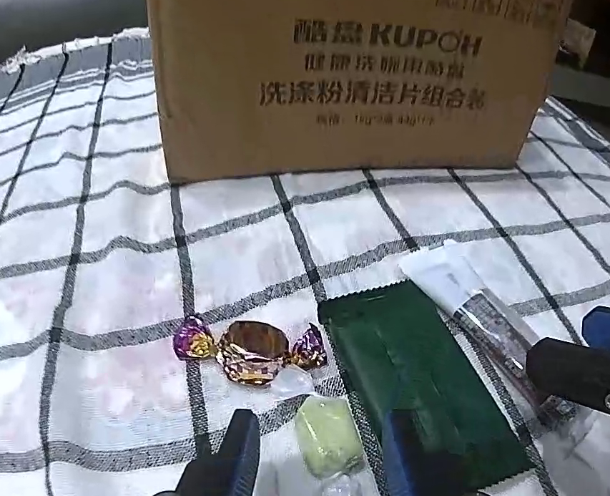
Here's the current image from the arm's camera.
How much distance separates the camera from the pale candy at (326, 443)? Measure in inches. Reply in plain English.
Measured from the camera, the pale candy at (326, 443) is 5.1in away.
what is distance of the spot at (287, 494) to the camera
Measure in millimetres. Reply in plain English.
The camera sees the spot at (287, 494) at a depth of 124mm.
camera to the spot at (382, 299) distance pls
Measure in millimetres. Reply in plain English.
From where the picture was taken, the spot at (382, 299) is about 173mm away.
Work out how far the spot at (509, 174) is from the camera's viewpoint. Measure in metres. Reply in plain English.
The distance from the camera to the spot at (509, 174) is 0.282m.
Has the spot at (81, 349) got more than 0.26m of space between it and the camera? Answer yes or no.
No.
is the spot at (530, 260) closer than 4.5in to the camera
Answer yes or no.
No.
